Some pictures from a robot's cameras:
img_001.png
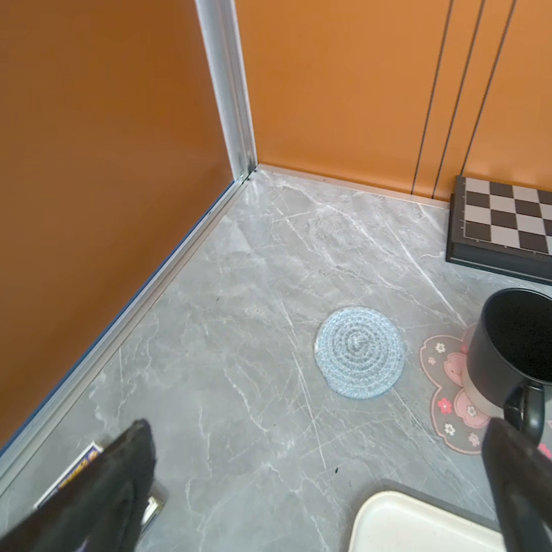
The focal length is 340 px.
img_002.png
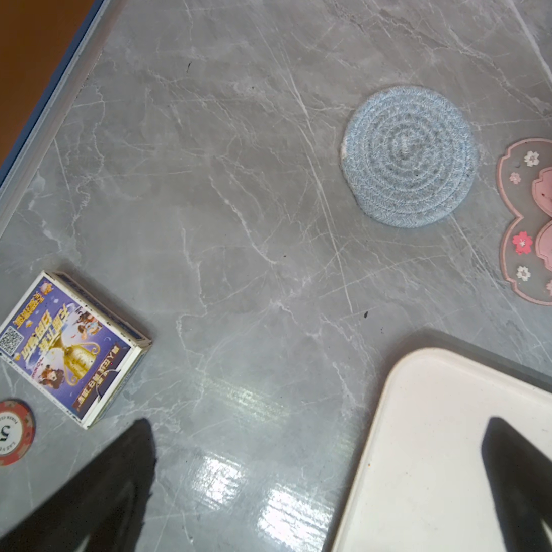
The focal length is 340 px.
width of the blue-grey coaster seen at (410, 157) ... 105mm
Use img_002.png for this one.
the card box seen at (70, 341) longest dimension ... 93mm
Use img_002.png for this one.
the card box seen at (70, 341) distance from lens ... 230mm
